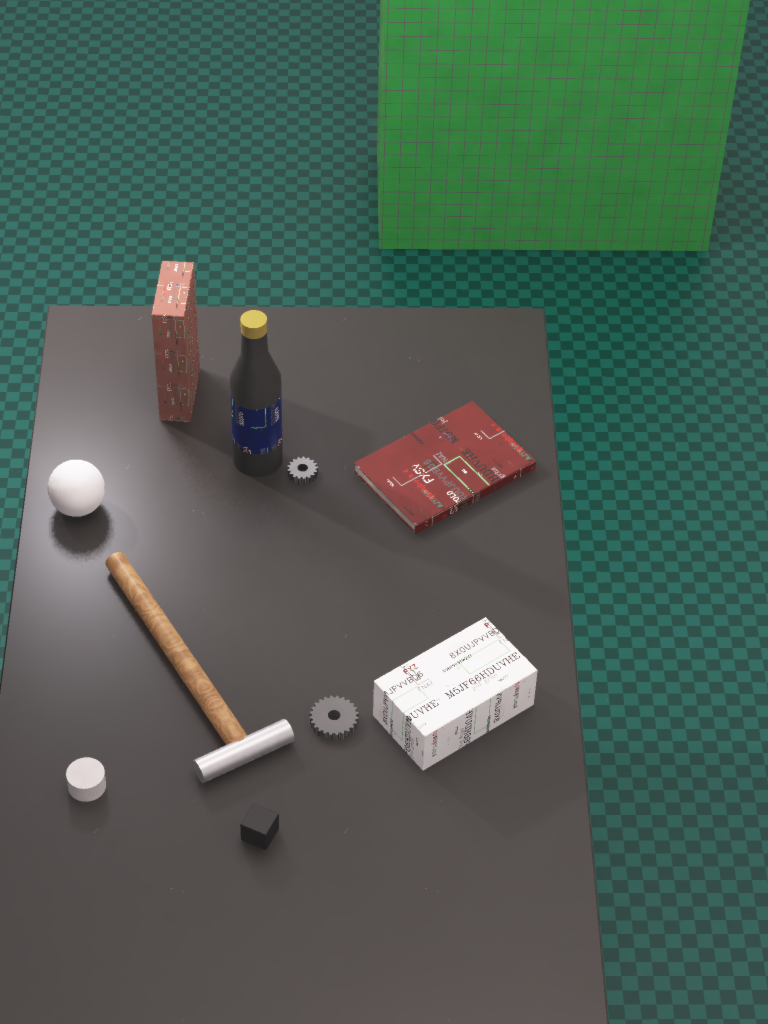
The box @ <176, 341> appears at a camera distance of 2.65 m.
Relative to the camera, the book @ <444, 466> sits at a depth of 2.69 m.
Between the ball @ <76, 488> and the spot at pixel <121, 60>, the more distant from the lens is the spot at pixel <121, 60>.
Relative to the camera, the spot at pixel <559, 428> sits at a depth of 3.72 m.
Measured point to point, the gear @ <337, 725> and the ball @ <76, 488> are 0.43 m apart.
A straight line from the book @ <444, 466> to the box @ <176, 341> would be 0.35 m long.
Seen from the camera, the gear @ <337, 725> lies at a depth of 2.44 m.
